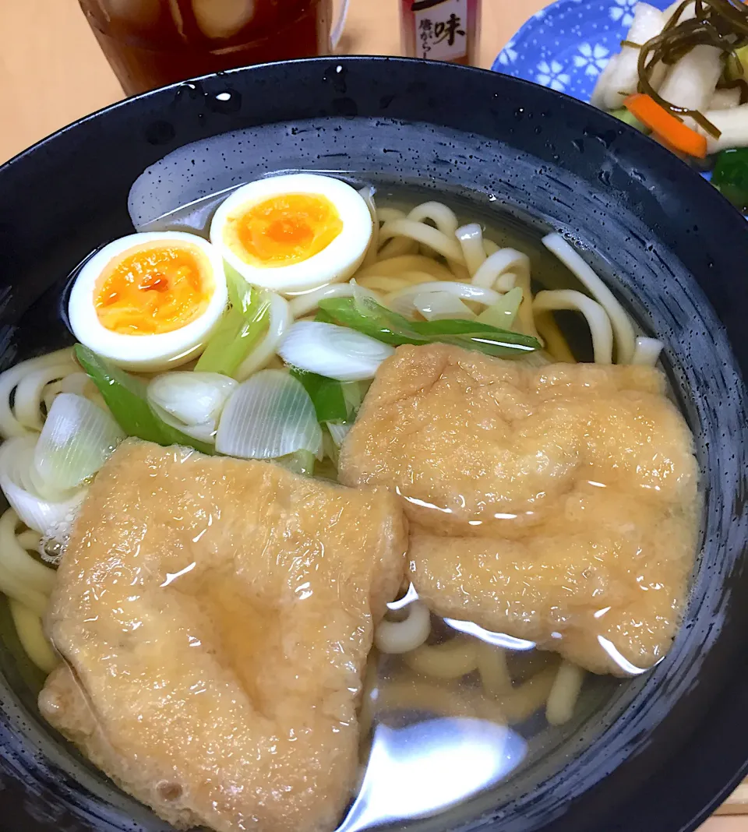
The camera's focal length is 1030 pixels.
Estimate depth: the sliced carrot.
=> 40.1 cm
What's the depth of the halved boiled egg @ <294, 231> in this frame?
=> 33.6 cm
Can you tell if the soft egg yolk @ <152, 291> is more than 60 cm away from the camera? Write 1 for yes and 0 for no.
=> 0
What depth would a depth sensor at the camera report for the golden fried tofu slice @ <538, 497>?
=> 28.0 cm
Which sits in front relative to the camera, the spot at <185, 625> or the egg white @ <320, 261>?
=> the spot at <185, 625>
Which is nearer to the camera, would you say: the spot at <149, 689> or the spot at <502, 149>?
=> the spot at <149, 689>
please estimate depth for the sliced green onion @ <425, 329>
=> 31.7 cm
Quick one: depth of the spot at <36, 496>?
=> 29.0 cm
